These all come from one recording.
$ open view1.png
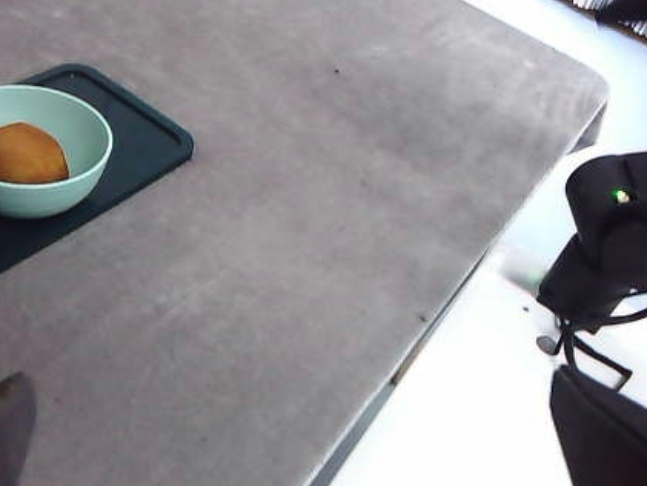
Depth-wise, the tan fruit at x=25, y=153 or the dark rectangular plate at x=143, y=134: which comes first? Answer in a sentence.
Weighing the tan fruit at x=25, y=153 against the dark rectangular plate at x=143, y=134 for camera distance, the nearer is the tan fruit.
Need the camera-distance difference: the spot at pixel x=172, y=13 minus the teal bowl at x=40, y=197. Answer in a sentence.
The difference in camera distance, the spot at pixel x=172, y=13 minus the teal bowl at x=40, y=197, is 309 millimetres.
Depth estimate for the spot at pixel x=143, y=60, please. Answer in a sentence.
In this image, the depth of the spot at pixel x=143, y=60 is roughly 718 millimetres.
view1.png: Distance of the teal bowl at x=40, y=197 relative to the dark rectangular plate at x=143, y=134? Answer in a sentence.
The distance from the dark rectangular plate at x=143, y=134 to the teal bowl at x=40, y=197 is 155 millimetres.
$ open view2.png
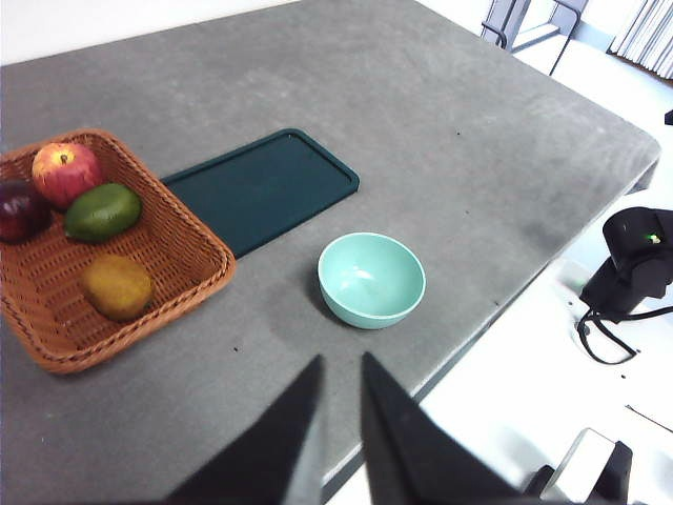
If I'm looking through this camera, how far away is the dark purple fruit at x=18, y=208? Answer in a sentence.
The camera is separated from the dark purple fruit at x=18, y=208 by 495 millimetres.
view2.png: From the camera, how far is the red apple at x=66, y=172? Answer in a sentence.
Seen from the camera, the red apple at x=66, y=172 lies at a depth of 519 millimetres.
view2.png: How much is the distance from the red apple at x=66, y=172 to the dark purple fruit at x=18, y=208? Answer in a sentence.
The Euclidean distance from the red apple at x=66, y=172 to the dark purple fruit at x=18, y=208 measures 59 millimetres.
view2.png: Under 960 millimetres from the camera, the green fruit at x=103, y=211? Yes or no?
yes
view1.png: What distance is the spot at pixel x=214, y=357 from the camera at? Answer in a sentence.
From the lens, the spot at pixel x=214, y=357 is about 482 millimetres away.
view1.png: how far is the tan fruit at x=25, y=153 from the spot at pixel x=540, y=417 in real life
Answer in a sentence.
As the crow flies, the spot at pixel x=540, y=417 to the tan fruit at x=25, y=153 is 425 millimetres.
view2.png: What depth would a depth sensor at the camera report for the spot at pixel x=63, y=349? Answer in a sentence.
The camera is separated from the spot at pixel x=63, y=349 by 438 millimetres.
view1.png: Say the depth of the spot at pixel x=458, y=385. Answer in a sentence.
The range from the camera to the spot at pixel x=458, y=385 is 527 millimetres.
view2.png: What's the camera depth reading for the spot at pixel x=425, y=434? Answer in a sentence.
The distance between the lens and the spot at pixel x=425, y=434 is 83 millimetres.
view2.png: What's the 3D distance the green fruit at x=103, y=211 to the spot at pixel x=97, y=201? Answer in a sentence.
The real-world distance between the green fruit at x=103, y=211 and the spot at pixel x=97, y=201 is approximately 14 millimetres.
